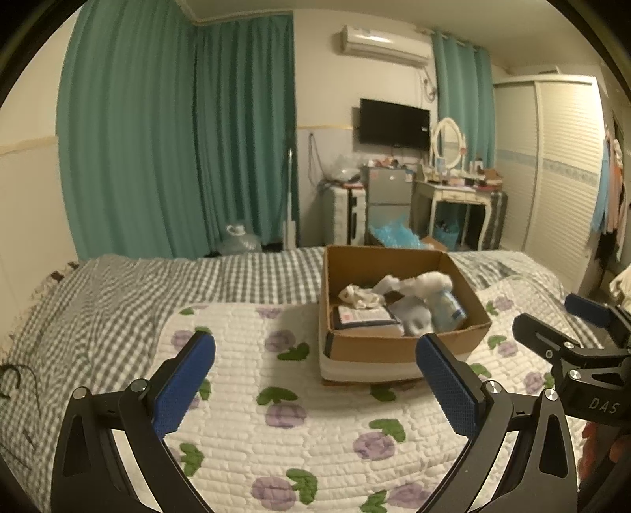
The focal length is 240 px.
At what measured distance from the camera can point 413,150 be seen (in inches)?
79.69

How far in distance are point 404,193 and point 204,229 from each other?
1.791m

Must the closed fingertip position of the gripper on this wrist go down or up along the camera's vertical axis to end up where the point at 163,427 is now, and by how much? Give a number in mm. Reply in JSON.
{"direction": "down", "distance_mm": 19}

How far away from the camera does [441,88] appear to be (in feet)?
5.677

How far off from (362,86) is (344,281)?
84.93 inches

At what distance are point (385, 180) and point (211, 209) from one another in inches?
60.88

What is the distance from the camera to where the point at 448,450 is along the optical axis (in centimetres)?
19.0

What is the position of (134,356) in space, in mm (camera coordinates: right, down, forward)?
(-276, 141, 282)

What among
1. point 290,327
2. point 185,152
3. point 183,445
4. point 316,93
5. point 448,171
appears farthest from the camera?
point 448,171

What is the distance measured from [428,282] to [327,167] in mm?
1948

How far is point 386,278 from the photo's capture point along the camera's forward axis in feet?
1.225

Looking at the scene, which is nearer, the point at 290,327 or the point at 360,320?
the point at 360,320

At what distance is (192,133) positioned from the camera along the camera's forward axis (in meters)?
1.707

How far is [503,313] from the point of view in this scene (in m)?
0.375

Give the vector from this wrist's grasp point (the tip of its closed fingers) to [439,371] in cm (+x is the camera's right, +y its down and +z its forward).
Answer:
(5.1, 0.8, -4.9)

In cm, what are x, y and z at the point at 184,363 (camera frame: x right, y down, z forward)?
(-4.9, 3.7, 7.8)

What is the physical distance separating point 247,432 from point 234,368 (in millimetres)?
103

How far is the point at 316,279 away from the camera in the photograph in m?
0.496

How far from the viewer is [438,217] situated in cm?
216.8

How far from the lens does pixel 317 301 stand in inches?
17.27

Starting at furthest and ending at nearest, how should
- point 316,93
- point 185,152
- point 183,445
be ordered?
1. point 316,93
2. point 185,152
3. point 183,445

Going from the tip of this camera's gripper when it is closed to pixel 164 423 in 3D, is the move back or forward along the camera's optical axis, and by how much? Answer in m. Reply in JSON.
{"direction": "back", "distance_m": 0.073}

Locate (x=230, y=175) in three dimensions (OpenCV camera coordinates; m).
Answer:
(-0.751, -0.827, 2.030)

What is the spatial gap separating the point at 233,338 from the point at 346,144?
6.741ft

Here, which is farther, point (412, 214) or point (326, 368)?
point (412, 214)

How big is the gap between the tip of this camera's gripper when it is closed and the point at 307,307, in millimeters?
296

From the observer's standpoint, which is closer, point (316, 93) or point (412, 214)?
point (316, 93)
